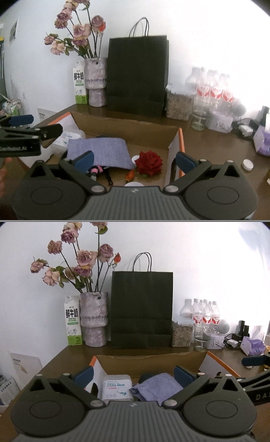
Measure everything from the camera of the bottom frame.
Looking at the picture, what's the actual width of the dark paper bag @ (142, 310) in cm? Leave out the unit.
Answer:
25.2
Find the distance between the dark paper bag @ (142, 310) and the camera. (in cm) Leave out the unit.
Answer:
50.2
